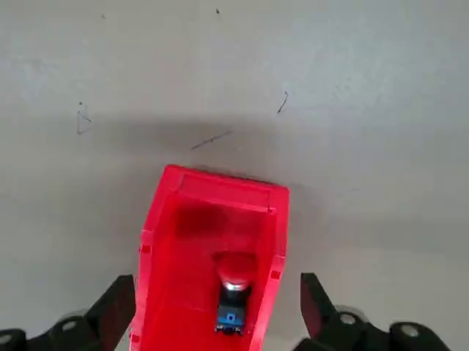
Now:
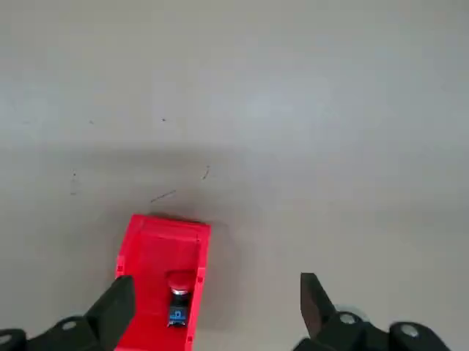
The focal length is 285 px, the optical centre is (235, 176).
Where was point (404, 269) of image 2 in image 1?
out of view
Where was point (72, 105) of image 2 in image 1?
out of view
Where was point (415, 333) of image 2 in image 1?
on the gripper
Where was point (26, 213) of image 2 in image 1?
[17, 160]
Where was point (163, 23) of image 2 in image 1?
out of view
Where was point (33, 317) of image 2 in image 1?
[40, 301]
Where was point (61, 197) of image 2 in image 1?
[64, 138]
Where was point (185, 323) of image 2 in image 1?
[241, 330]
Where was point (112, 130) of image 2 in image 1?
[135, 29]
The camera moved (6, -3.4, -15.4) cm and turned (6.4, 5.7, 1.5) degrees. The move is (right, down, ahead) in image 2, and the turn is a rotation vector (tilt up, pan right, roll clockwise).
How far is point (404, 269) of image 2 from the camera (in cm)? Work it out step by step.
Match in image 1: out of view, so can't triangulate
Depth by eye ≈ 45.9 cm
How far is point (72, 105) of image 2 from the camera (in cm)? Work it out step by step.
Match in image 1: out of view, so can't triangulate
Depth by eye ≈ 39.9 cm
